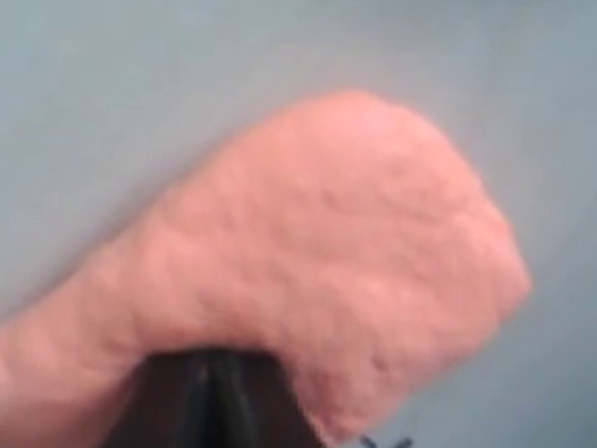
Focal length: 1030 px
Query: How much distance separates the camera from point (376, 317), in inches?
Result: Roughly 4.3 in.
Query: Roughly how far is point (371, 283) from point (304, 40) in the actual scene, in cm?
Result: Roughly 2.6 cm.
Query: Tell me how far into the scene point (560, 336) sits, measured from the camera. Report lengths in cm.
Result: Roughly 11.8 cm.
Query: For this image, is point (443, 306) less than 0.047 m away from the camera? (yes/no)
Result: No.
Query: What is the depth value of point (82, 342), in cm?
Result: Roughly 10.8 cm.
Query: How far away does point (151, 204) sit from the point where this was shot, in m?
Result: Roughly 0.108 m.
